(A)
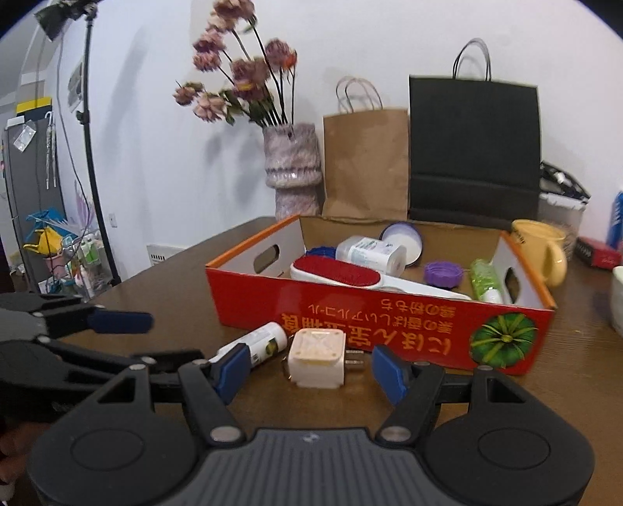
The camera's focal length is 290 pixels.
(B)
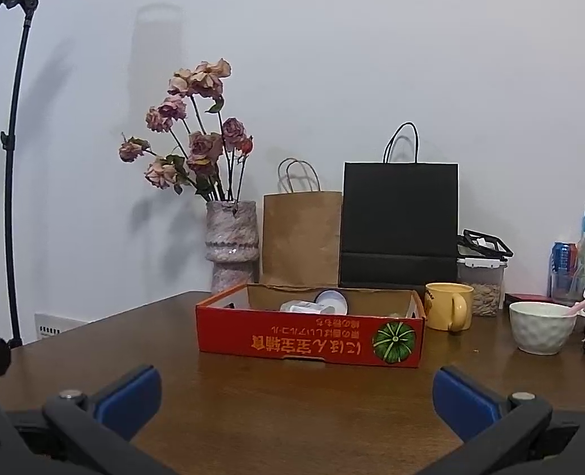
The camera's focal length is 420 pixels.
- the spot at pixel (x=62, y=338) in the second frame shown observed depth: 63.3 centimetres
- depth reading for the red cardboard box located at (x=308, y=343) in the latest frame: 55.9 centimetres
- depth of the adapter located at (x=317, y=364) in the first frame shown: 21.1 centimetres
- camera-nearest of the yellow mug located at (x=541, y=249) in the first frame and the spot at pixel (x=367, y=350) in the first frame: The spot at pixel (x=367, y=350) in the first frame
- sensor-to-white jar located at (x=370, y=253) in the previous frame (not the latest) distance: 36.6 centimetres
